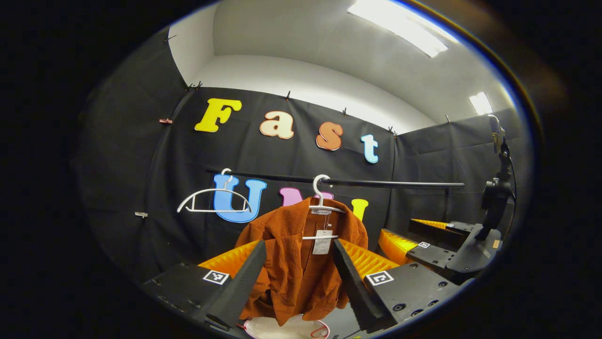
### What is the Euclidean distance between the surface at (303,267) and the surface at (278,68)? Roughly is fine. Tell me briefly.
My estimate is 2449 millimetres.

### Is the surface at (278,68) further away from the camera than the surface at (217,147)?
Yes.

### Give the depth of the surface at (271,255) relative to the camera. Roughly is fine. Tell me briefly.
305 millimetres, roughly.

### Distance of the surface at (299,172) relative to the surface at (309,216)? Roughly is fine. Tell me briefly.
It comes to 584 millimetres.

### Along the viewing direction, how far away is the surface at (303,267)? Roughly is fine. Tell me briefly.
It's roughly 363 millimetres from the lens.

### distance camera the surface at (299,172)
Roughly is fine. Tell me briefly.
About 959 millimetres from the camera.

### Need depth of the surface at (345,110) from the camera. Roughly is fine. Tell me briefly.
I'd estimate 1209 millimetres.

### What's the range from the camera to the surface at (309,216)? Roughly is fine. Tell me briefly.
Its depth is about 392 millimetres.

